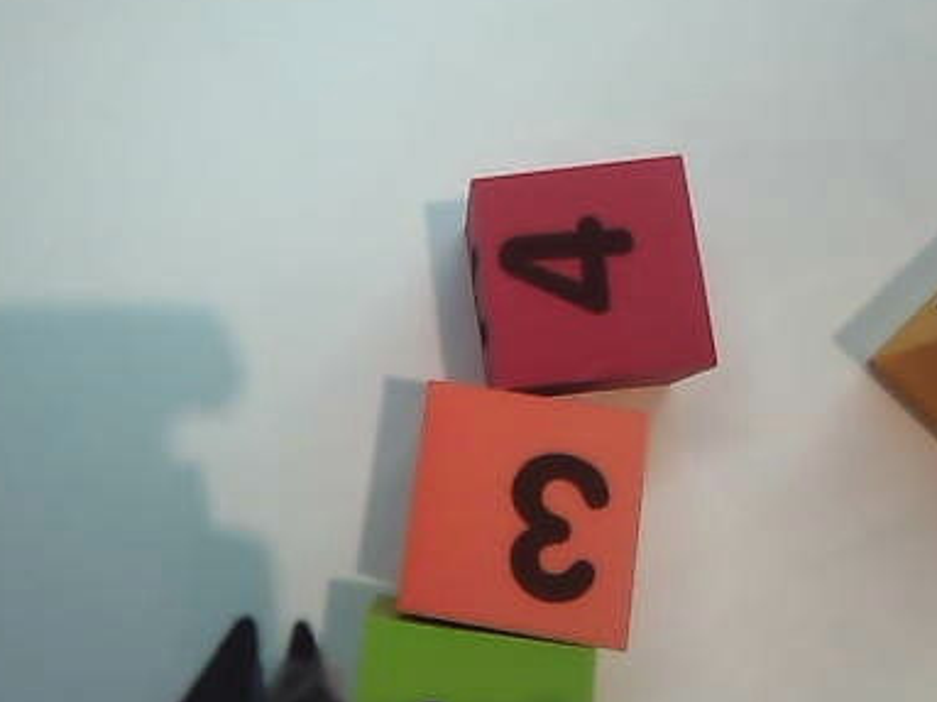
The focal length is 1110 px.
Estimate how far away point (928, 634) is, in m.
0.281
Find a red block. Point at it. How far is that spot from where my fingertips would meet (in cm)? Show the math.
Where the fingertips would meet: at (269, 665), depth: about 9.5 cm
Red block: at (588, 280), depth: about 25.5 cm
Forward = object depth - fingertip depth = 25.5 - 9.5 = 16.0 cm
Right of the fingertips: about 5.8 cm
Down from the fingertips: about -2.4 cm
Distance = sqrt(forward^2 + right^2 + down^2) = sqrt(16.0^2 + 5.8^2 + (-2.4)^2) = 17.2 cm
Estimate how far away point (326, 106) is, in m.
0.322
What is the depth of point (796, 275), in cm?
30.4
